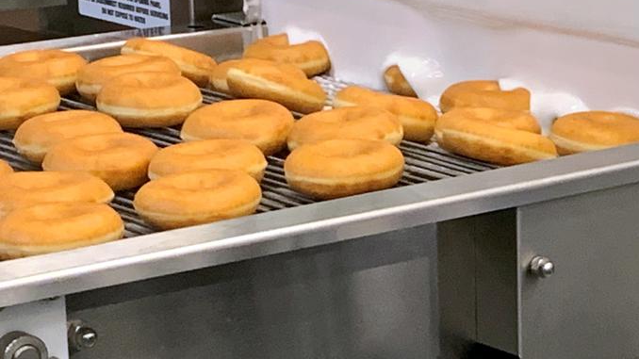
How far does the camera sit from the doughnut at (197, 198)? (in centimetres) Digits only. Answer: 154
Depth reading at the spot at (638, 227)? (in centimetres) Digits only. Answer: 158
depth from camera for the spot at (503, 20)
(in centimetres) Digits only. Answer: 179
What distance is the spot at (578, 90) from the camera at? (in centimetres) Digits only. Answer: 175
